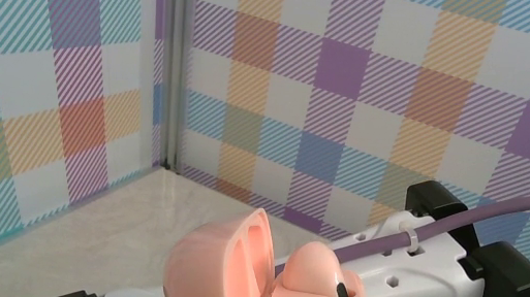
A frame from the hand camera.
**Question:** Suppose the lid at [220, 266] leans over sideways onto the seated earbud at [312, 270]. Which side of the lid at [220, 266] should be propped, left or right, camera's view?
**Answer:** right

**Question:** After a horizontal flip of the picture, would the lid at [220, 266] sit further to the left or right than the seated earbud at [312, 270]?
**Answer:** right

